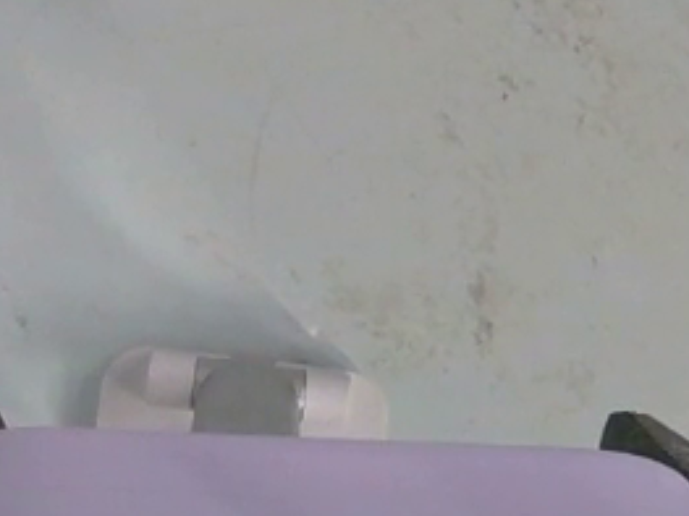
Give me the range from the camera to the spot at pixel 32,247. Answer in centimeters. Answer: 26.2
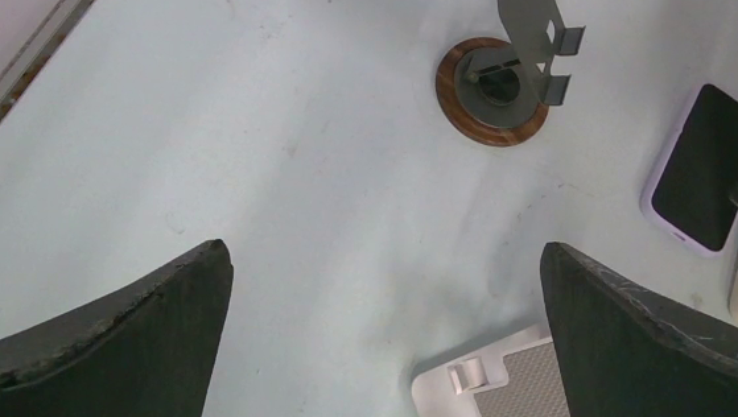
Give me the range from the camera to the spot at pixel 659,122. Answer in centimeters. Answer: 46.9
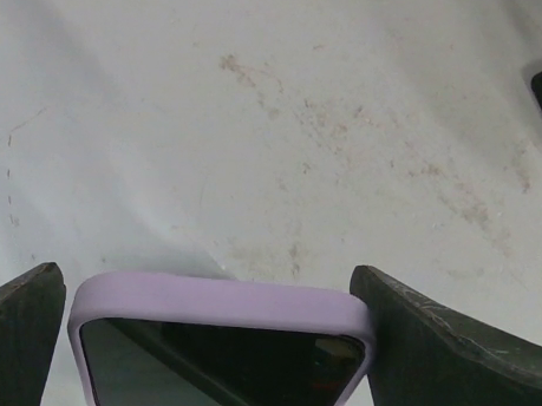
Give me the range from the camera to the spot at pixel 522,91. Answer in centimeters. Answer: 33.7
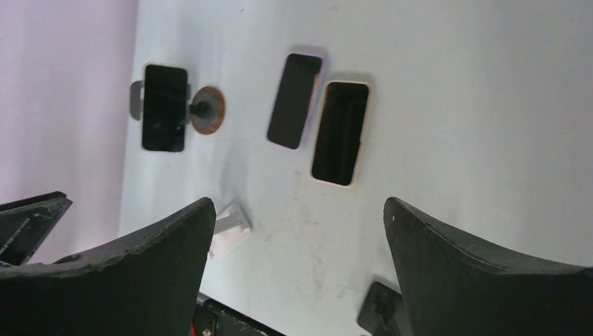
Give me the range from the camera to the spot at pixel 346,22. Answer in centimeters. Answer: 44.3
